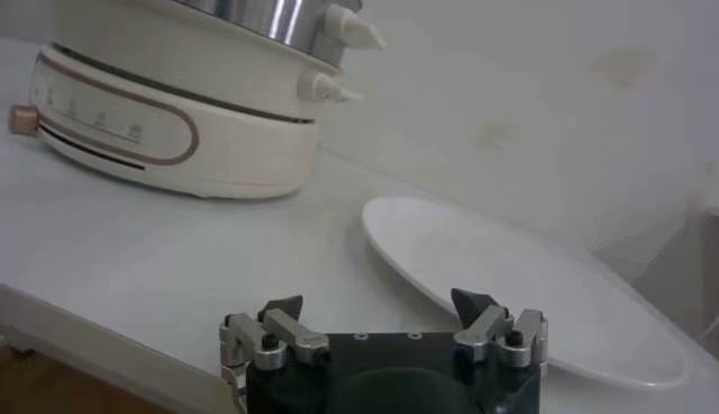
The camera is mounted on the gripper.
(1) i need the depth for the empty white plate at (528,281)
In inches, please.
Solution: Close to 16.1 inches.
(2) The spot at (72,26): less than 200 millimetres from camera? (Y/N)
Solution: N.
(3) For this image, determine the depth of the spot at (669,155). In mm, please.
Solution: The camera is 644 millimetres from the spot at (669,155).
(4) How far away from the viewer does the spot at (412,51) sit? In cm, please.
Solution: Depth: 67.8 centimetres.
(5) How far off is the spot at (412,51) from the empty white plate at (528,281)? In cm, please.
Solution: Estimated: 46.9 centimetres.
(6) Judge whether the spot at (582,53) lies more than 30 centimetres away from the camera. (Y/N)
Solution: Y.
